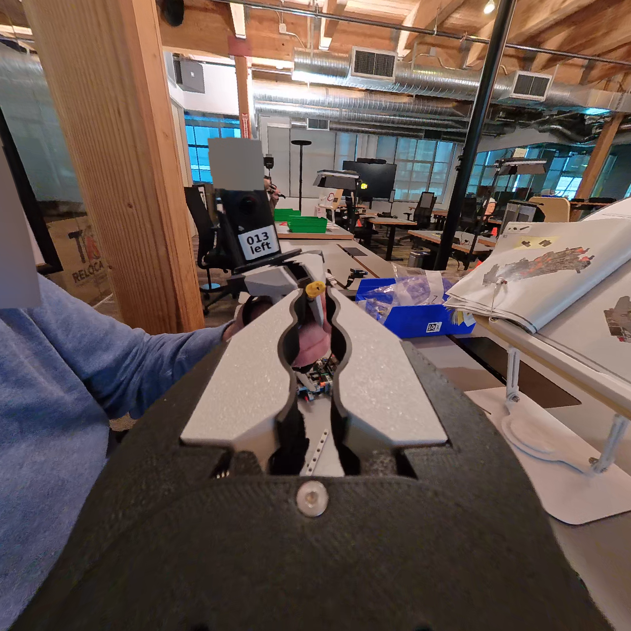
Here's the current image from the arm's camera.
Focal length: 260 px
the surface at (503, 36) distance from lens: 0.865 metres
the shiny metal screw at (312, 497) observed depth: 0.052 metres
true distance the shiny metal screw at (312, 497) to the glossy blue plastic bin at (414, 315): 0.665 metres
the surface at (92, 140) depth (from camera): 0.552 metres
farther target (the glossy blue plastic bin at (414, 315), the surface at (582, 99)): the surface at (582, 99)
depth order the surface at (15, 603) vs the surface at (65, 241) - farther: the surface at (65, 241)
